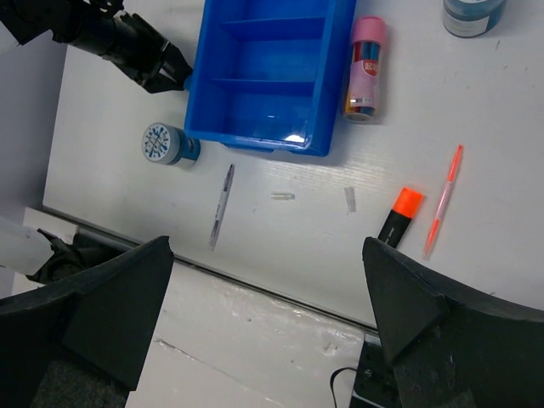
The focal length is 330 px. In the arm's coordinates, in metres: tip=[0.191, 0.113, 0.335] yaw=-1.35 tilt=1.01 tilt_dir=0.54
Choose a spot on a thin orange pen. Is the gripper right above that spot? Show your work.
Thin orange pen: at (454, 170)
Going straight down, the gripper lands at: (386, 231)
Error right in the image ≈ 0.081 m
Error up in the image ≈ 0.074 m
Image right, in the arm's axes = (cos(yaw), sin(yaw)) = (cos(-1.35), sin(-1.35)) = (0.219, -0.976)
Image up, in the arm's axes = (-sin(yaw), cos(yaw)) = (0.976, 0.219)
Move = error right × image right + error up × image up = 0.081 × (0.219, -0.976) + 0.074 × (0.976, 0.219) = (0.090, -0.063) m
New position = tip + move = (0.191, 0.113) + (0.090, -0.063) = (0.281, 0.050) m
Length of the move = √(0.090² + (-0.063)²) = 0.110 m
Lined up (within 0.02 m)? 0.110 ≥ 0.02, so no
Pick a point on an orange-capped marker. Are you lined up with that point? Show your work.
Orange-capped marker: at (406, 206)
Going straight down, the gripper lands at: (386, 231)
Error right in the image ≈ 0.028 m
Error up in the image ≈ 0.032 m
Image right, in the arm's axes = (cos(yaw), sin(yaw)) = (cos(-1.35), sin(-1.35)) = (0.219, -0.976)
Image up, in the arm's axes = (-sin(yaw), cos(yaw)) = (0.976, 0.219)
Move = error right × image right + error up × image up = 0.028 × (0.219, -0.976) + 0.032 × (0.976, 0.219) = (0.037, -0.020) m
New position = tip + move = (0.191, 0.113) + (0.037, -0.020) = (0.228, 0.093) m
Length of the move = √(0.037² + (-0.020)²) = 0.042 m
Lined up (within 0.02 m)? 0.042 ≥ 0.02, so no
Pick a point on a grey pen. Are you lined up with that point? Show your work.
Grey pen: at (219, 214)
Going straight down, the gripper lands at: (386, 231)
Error right in the image ≈ -0.262 m
Error up in the image ≈ 0.023 m
Image right, in the arm's axes = (cos(yaw), sin(yaw)) = (cos(-1.35), sin(-1.35)) = (0.219, -0.976)
Image up, in the arm's axes = (-sin(yaw), cos(yaw)) = (0.976, 0.219)
Move = error right × image right + error up × image up = -0.262 × (0.219, -0.976) + 0.023 × (0.976, 0.219) = (-0.035, 0.261) m
New position = tip + move = (0.191, 0.113) + (-0.035, 0.261) = (0.156, 0.374) m
Length of the move = √((-0.035)² + 0.261²) = 0.263 m
Lined up (within 0.02 m)? 0.263 ≥ 0.02, so no
